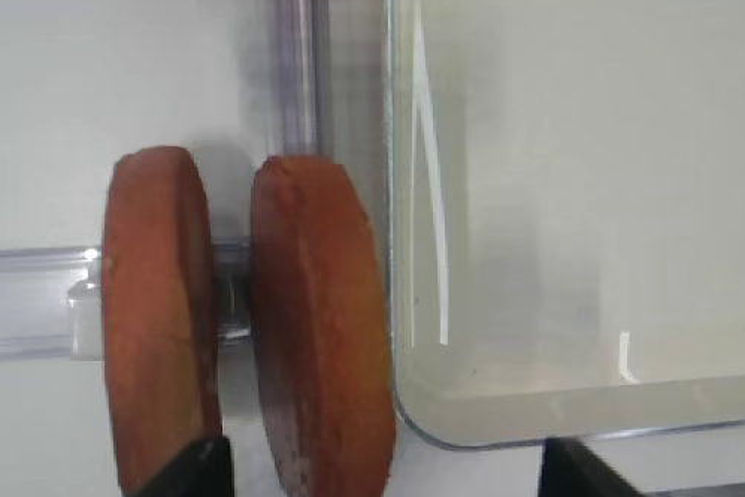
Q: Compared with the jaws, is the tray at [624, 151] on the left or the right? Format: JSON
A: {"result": "right"}
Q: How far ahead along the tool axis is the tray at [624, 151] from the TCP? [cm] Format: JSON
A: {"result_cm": 15.2}
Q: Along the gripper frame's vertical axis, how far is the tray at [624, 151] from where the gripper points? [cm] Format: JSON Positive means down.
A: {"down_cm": -2.5}
